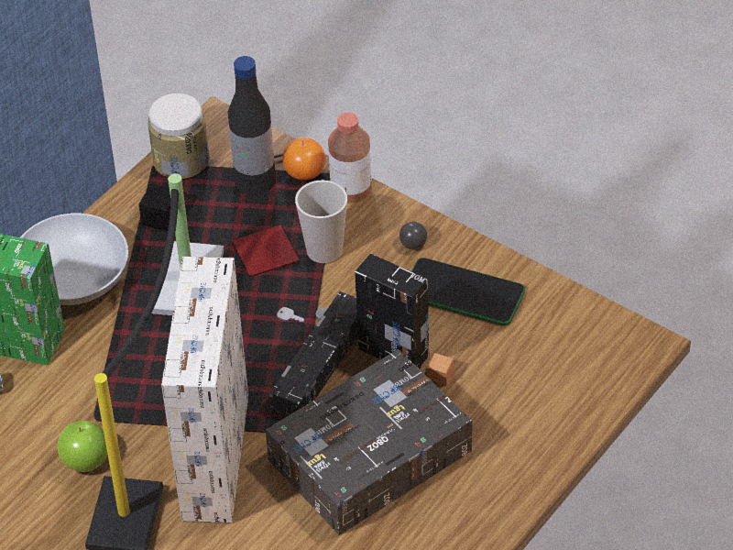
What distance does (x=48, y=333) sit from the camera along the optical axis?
3.278m

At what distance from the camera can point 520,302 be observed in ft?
11.000

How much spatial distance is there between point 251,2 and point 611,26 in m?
0.750

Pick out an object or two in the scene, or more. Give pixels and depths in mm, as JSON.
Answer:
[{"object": "box", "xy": [368, 441], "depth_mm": 3115}, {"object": "cube", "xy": [440, 368], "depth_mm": 3242}]

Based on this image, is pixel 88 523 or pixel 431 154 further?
pixel 431 154

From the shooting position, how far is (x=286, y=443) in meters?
3.118

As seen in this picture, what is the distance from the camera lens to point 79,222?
343.7cm

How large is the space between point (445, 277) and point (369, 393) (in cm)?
28.0

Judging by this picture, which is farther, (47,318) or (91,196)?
(91,196)

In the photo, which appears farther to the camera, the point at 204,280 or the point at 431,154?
the point at 431,154

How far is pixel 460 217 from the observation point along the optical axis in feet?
15.168

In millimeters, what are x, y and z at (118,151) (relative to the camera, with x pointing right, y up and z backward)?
(-488, 243, -4771)

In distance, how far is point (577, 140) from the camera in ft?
15.592

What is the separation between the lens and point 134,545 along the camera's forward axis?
3075mm

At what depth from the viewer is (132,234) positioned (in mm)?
3463

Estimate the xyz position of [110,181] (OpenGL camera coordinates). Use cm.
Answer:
(-42.2, 15.5, -399.1)

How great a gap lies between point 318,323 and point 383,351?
0.097 meters

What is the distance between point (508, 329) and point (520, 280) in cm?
9.3
